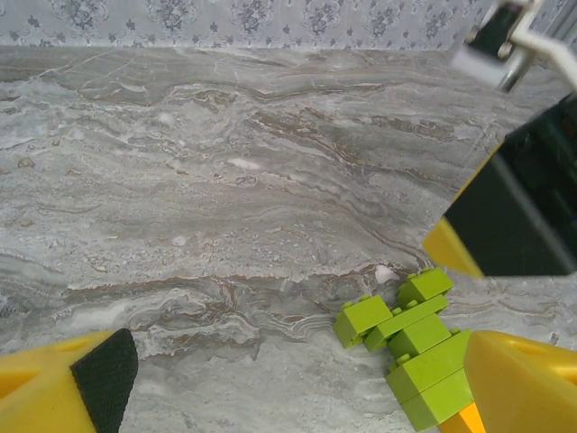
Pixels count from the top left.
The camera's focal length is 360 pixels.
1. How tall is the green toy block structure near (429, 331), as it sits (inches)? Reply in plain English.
It's 1.3 in tall.
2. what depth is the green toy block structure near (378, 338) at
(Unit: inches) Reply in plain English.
9.7 in from the camera.
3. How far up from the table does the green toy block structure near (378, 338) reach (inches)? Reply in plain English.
I'd say 1.3 in.
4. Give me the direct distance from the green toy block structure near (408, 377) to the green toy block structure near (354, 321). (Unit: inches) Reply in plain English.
Looks like 1.9 in.
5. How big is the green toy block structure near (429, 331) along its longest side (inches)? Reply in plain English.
close to 1.6 in
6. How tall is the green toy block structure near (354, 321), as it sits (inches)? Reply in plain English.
It stands 1.3 in high.
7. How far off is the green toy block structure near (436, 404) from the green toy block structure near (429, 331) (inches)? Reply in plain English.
Estimated: 1.9 in.
